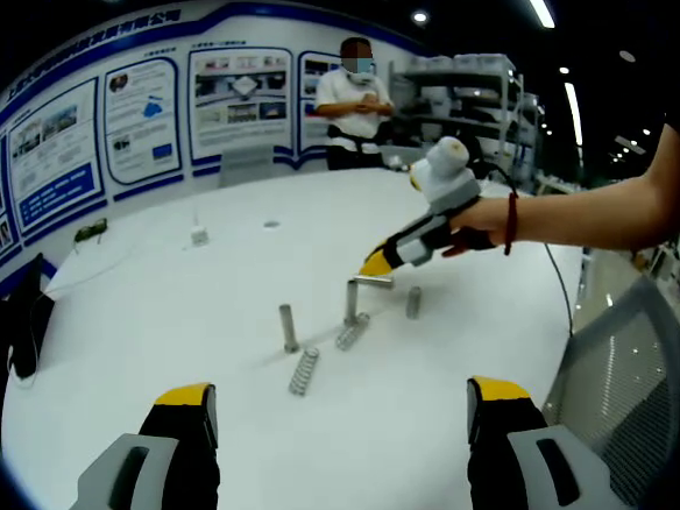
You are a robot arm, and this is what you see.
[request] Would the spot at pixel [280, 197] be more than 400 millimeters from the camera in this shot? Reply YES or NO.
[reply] YES.
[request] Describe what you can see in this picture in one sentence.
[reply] A hand holds a yellow-tipped gripper device over small parts on a white table, while another person stands in the background near wall posters and shelves.
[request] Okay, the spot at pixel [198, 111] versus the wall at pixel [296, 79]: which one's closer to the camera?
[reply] spot at pixel [198, 111]
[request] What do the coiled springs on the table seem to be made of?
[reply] They seem to be made of metal wire.
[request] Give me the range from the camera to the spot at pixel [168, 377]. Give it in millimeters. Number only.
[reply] 193
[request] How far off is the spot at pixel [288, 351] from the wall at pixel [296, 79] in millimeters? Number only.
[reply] 2466
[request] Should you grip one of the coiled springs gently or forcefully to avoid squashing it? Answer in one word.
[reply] Gently
